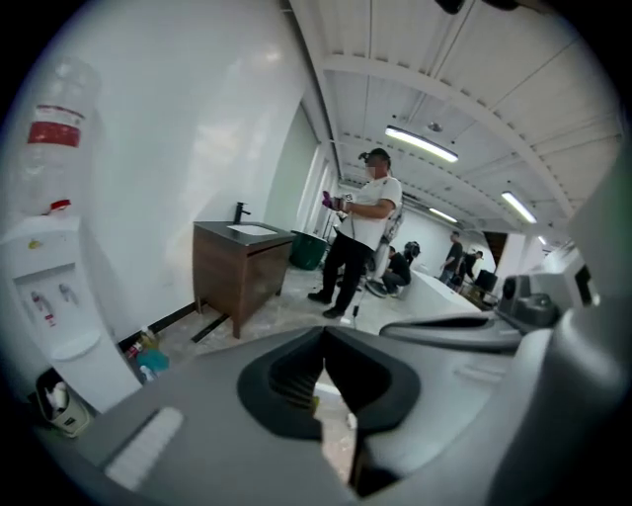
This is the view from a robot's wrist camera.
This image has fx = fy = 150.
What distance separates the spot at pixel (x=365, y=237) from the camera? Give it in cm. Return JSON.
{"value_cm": 106}
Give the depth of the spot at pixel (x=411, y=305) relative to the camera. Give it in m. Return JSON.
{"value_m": 1.65}
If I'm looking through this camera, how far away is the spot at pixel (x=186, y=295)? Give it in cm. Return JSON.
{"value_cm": 88}
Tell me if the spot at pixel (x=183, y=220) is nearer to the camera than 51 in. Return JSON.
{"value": true}
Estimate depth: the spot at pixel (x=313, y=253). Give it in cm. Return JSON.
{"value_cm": 215}
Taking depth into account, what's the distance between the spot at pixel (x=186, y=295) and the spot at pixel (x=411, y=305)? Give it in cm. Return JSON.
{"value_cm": 232}
